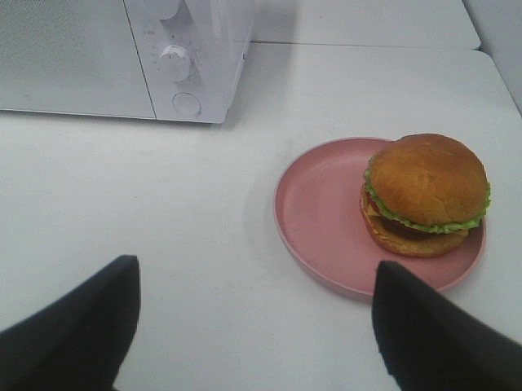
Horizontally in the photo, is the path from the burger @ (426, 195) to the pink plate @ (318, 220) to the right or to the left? Left
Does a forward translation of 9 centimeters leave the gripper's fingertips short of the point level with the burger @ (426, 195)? Yes
